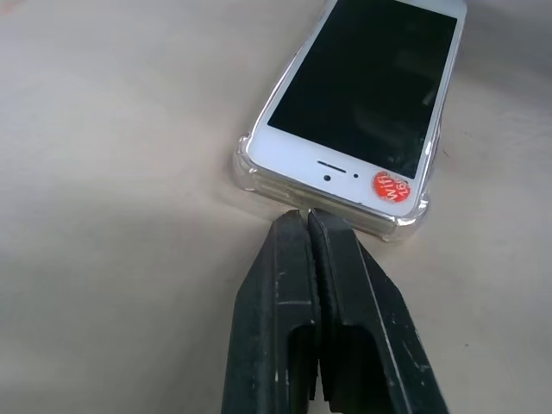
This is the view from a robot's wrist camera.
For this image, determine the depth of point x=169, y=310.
0.090 m
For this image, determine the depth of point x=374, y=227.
0.105 m
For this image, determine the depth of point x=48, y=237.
0.096 m
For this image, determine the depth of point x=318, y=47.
0.130 m
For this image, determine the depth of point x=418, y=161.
0.111 m
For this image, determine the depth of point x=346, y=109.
0.119 m
